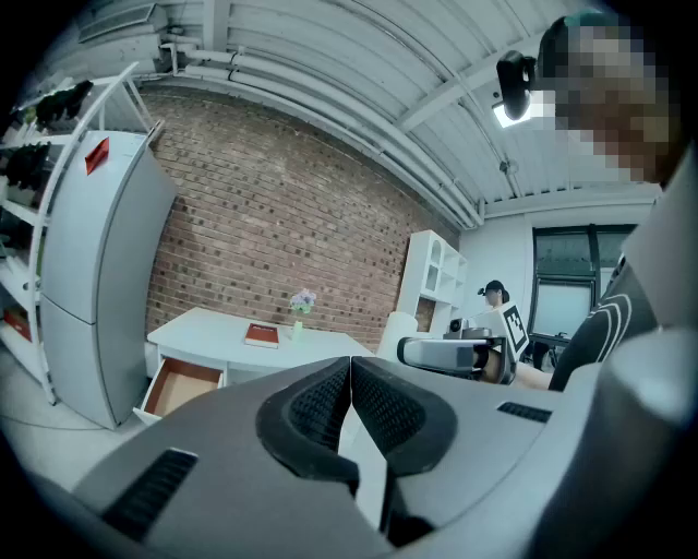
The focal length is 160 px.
viewer distance to the spot at pixel column 473, row 161 (m) = 1.64
nearer to lens (the spot at pixel column 453, row 253 / the spot at pixel column 356, row 286) = spot at pixel column 356, row 286
camera-to-spot at pixel column 272, row 238 distance (m) = 1.24
